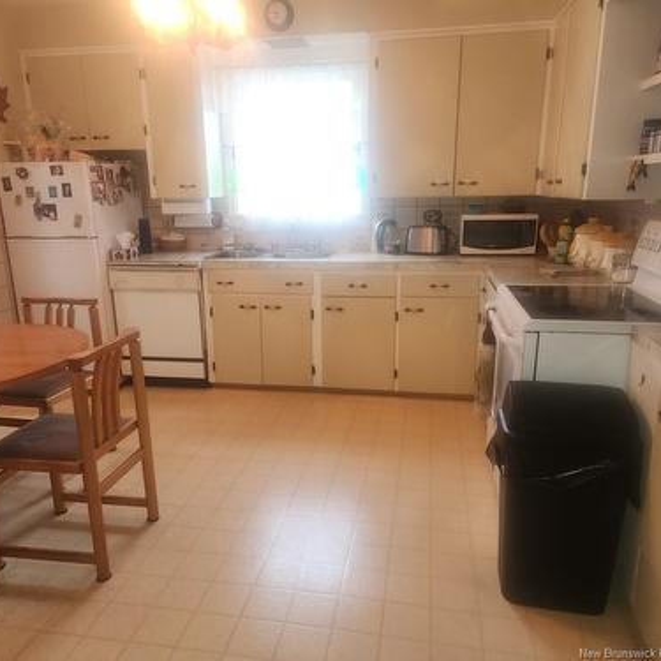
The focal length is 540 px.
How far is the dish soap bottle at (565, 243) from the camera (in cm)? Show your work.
Edges: (568, 218), (559, 262)
Actual span ~ 27.0 cm
Apparent span = sqrt((568 - 559)**2 + (262 - 218)**2) = 45 px
Depth = focal length * actual span / apparent span = 540 * 27.0 / 45 = 324.0 cm
